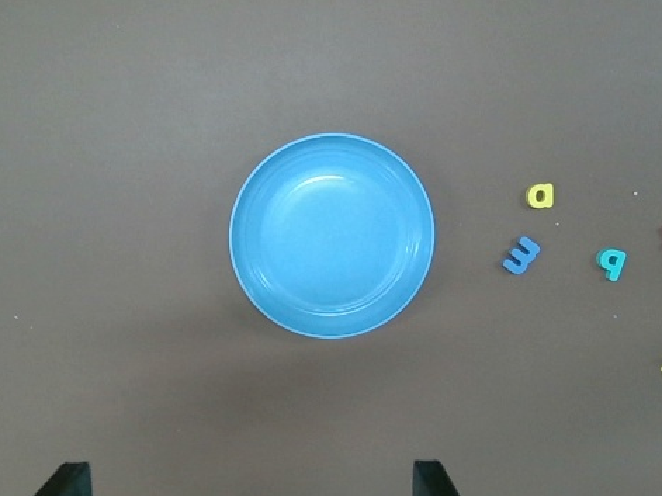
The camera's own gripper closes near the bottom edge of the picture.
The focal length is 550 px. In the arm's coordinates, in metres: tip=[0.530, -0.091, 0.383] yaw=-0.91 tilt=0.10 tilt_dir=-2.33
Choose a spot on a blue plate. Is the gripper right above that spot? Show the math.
Blue plate: at (332, 218)
Spot straight below the gripper: (272, 258)
Error right in the picture ~ 0.060 m
Error up in the picture ~ 0.038 m
Picture right, in the arm's axes = (cos(yaw), sin(yaw)) = (cos(-0.91), sin(-0.91)) = (0.614, -0.790)
Picture up, in the arm's axes = (-sin(yaw), cos(yaw)) = (0.790, 0.614)
Move = error right * picture right + error up * picture up = 0.060 * (0.614, -0.790) + 0.038 * (0.790, 0.614) = (0.067, -0.024) m
Target = tip + move = (0.530, -0.091) + (0.067, -0.024) = (0.597, -0.115) m
Distance to move = sqrt(0.067**2 + (-0.024)**2) = 0.071 m
Lined up (within 0.02 m)? 0.071 >= 0.02, so no
